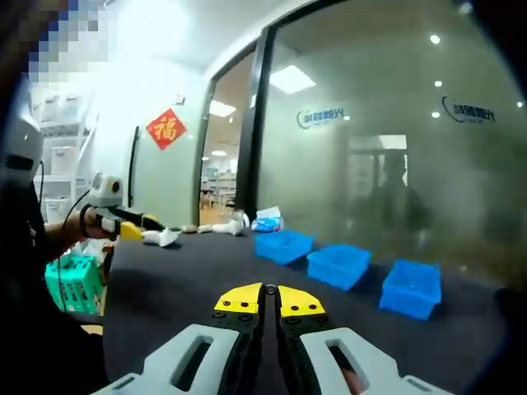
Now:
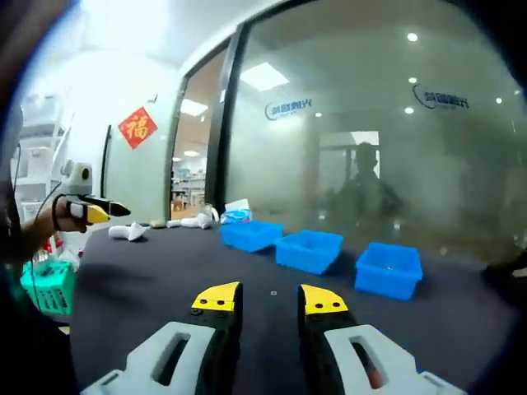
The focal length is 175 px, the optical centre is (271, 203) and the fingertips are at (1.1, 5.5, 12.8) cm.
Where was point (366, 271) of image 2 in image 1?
[390, 291]
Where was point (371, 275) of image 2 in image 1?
[395, 294]
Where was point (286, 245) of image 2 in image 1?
[318, 261]
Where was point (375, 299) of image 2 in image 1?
[396, 317]
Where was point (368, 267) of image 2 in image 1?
[393, 286]
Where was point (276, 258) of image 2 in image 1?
[308, 273]
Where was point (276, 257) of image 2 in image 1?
[308, 272]
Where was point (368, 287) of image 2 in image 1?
[391, 306]
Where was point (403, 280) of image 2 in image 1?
[423, 301]
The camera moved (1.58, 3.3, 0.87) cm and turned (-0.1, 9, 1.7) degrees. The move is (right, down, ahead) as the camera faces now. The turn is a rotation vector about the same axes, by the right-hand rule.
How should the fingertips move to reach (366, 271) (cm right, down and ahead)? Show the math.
Same point in image 1: (390, 291)
Lens distortion: too large to triangulate
Depth ≈ 23.9 cm
Right of the camera ≈ 15.4 cm
Down from the camera ≈ 11.2 cm
Offset = (right, down, depth) − fingertips = (15.4, 11.2, 23.9) − (1.1, 5.5, 12.8) = (14.3, 5.7, 11.1) cm
Between the fingers? no
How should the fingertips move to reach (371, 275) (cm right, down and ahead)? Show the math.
Same point in image 1: (395, 294)
Lens distortion: too large to triangulate
Depth ≈ 23.3 cm
Right of the camera ≈ 16.3 cm
Down from the camera ≈ 11.7 cm
Offset = (right, down, depth) − fingertips = (16.3, 11.7, 23.3) − (1.1, 5.5, 12.8) = (15.2, 6.2, 10.5) cm
Between the fingers? no
